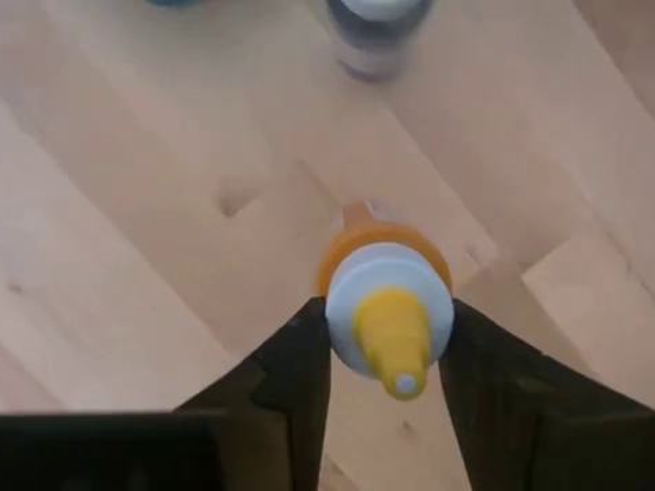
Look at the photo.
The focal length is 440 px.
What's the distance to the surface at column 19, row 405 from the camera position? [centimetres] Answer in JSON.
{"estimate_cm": 25.3}
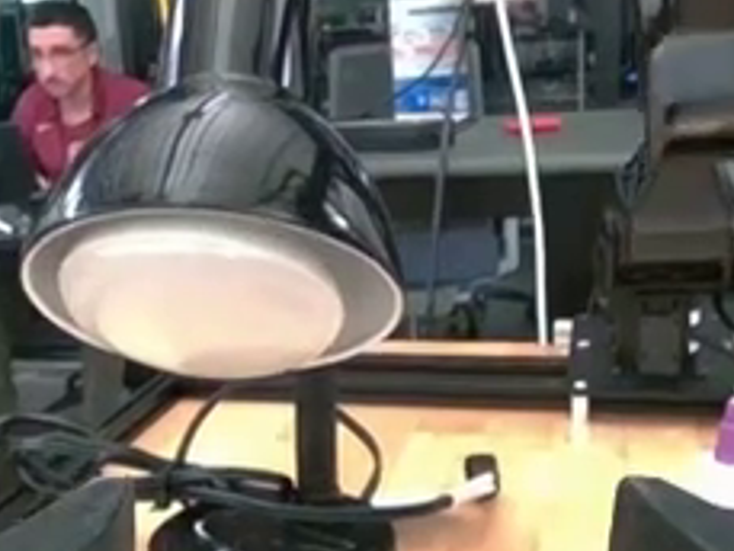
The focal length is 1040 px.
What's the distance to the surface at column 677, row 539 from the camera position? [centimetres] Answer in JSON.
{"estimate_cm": 9.2}
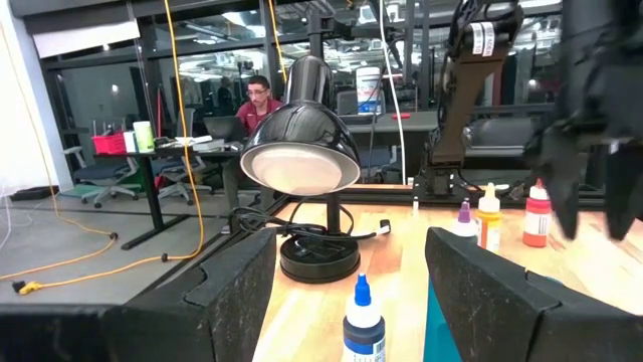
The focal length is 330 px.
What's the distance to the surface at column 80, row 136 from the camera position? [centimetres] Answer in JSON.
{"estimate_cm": 388.8}
